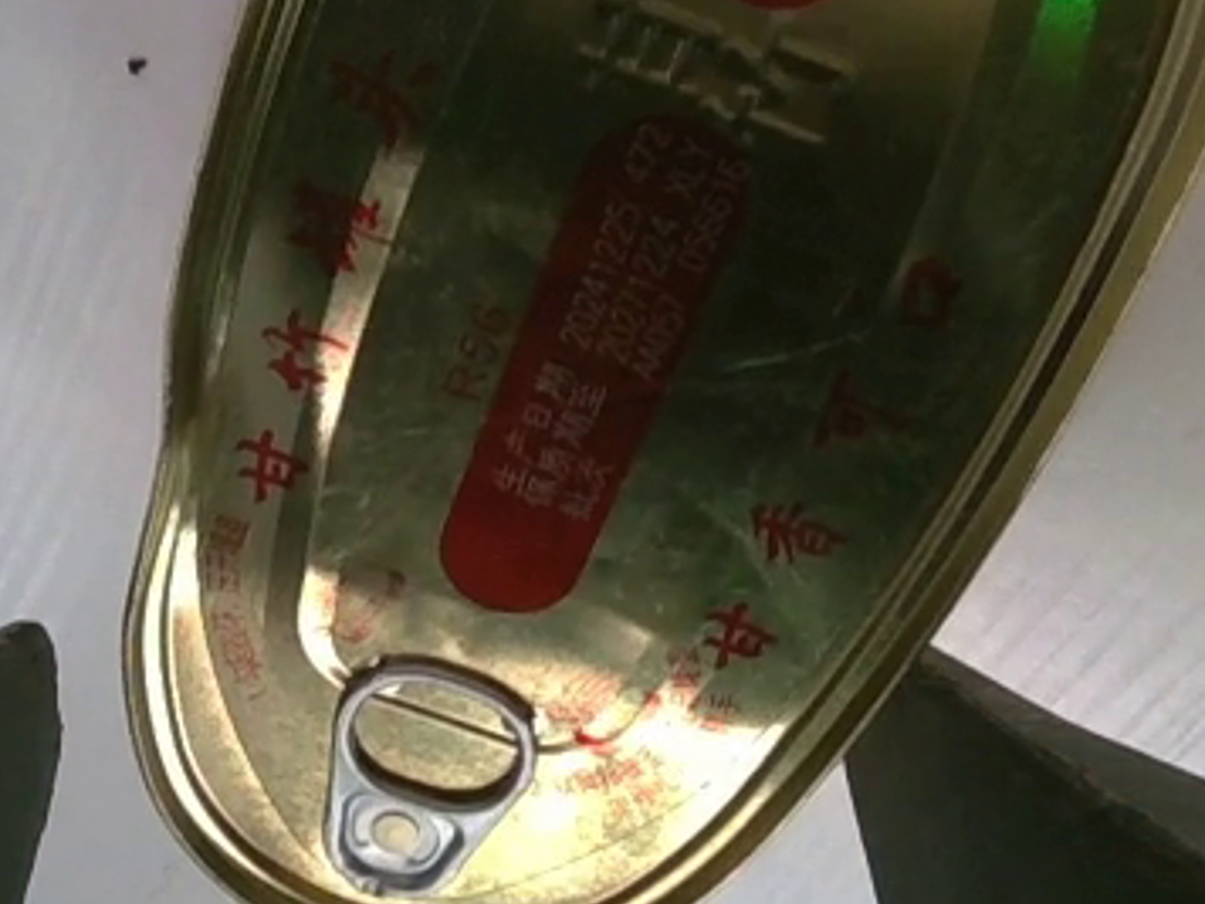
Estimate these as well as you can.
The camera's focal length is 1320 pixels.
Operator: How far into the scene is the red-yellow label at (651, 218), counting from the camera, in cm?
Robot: About 10.8 cm
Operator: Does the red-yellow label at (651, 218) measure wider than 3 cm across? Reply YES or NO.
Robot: NO
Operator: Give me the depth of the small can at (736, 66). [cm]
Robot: About 10.1 cm
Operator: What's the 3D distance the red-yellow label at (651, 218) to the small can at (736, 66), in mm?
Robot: About 14 mm
